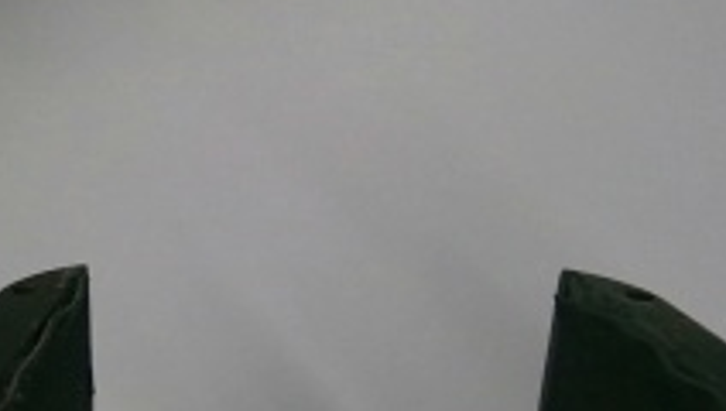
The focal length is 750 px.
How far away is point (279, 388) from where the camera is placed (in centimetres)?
18.5

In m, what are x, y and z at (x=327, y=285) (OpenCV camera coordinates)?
(-0.010, 0.022, 0.203)

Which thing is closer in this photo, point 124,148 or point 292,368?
point 292,368

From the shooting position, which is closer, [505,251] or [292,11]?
[505,251]

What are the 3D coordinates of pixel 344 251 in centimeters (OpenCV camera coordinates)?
(-0.6, 1.3, 21.1)

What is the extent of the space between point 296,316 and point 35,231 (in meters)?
0.087

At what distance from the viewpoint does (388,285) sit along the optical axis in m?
0.203

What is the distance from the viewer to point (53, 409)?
0.078 m

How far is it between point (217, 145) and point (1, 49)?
0.105m

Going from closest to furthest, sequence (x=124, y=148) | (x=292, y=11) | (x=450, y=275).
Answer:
(x=450, y=275) → (x=124, y=148) → (x=292, y=11)

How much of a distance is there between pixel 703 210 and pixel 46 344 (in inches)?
7.41

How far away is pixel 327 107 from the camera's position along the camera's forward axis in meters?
0.245

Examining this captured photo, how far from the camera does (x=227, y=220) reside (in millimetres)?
218

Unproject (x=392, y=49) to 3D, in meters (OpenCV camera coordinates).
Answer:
(0.009, -0.052, 0.261)

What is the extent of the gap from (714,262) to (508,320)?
56 mm

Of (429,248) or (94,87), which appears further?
(94,87)

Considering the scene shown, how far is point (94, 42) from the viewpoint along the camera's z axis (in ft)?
0.889

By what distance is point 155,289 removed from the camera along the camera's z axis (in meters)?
0.204

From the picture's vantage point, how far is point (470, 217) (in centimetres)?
21.7

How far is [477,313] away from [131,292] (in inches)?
3.72

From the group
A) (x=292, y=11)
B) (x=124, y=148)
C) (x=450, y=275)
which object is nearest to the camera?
(x=450, y=275)

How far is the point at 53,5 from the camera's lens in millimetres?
286

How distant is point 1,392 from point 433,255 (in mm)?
152
